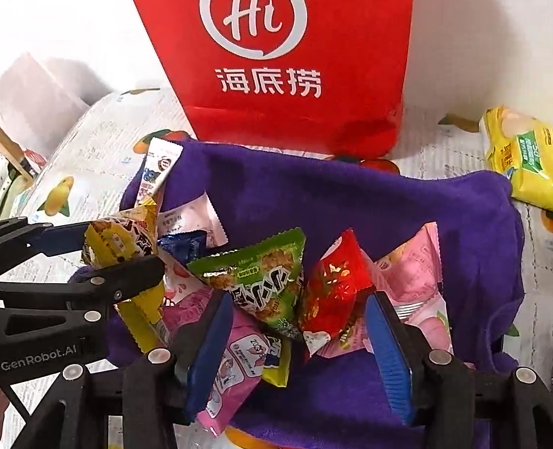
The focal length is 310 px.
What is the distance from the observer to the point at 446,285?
209 millimetres

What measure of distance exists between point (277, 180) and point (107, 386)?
0.222m

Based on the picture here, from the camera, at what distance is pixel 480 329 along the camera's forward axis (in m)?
0.165

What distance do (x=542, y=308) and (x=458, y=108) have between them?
0.812ft

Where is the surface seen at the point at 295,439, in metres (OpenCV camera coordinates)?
(0.009, 0.127, 0.148)

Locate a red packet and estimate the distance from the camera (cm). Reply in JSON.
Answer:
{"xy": [333, 284], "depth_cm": 16.5}

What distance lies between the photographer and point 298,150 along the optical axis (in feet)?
1.006

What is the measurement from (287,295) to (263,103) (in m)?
0.173

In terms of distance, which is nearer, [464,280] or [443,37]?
[464,280]

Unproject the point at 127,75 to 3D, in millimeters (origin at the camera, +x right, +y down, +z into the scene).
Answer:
(-258, -250, 434)

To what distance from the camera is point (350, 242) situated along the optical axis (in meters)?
0.180

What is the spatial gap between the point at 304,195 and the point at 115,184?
0.232 m

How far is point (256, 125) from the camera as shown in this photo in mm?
292

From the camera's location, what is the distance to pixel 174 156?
233 mm

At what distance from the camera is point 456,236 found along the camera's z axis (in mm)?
222

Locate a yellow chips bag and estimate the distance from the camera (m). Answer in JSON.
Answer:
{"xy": [541, 164], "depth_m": 0.201}

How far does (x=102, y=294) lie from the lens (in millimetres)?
121

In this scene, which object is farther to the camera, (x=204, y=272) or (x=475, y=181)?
(x=475, y=181)

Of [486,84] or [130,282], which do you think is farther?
[486,84]

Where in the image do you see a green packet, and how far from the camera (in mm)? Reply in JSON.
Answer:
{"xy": [259, 284], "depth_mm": 173}
